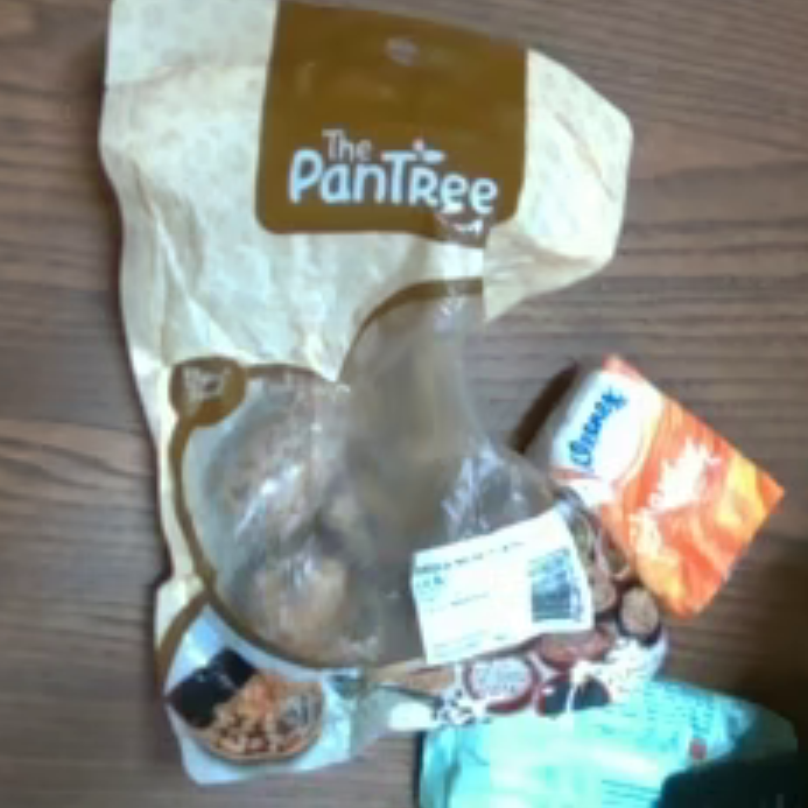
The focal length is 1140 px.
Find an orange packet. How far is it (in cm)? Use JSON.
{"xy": [676, 494], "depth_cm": 35.0}
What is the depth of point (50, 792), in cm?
33.1
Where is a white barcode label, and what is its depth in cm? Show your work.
Location: (498, 585)
Edges: (417, 608), (583, 567)
Apparent size = √((583 − 417)² + (608 − 567)²) = 171 px
Actual size ≈ 4.7 cm
Distance from the camera = focal length × actual size / apparent size = 1140 × 4.7 / 171 = 31.3 cm
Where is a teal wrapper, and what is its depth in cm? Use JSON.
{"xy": [536, 785], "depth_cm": 34.2}
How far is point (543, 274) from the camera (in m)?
0.308
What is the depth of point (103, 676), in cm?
33.5
